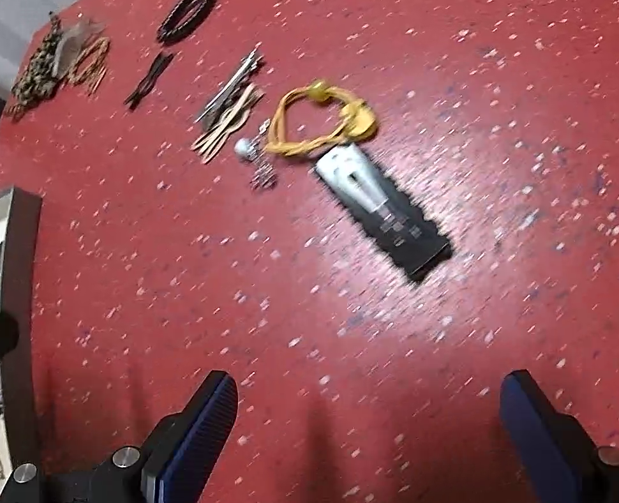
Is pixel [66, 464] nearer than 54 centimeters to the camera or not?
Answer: yes
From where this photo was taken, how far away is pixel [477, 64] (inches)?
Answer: Roughly 7.5 inches from the viewpoint.
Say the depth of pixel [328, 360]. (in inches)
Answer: 7.3 inches.
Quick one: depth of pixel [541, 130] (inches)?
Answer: The depth is 6.7 inches.
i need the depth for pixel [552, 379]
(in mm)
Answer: Depth: 147 millimeters.
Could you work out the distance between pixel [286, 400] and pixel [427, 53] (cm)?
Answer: I get 20.7 centimeters.
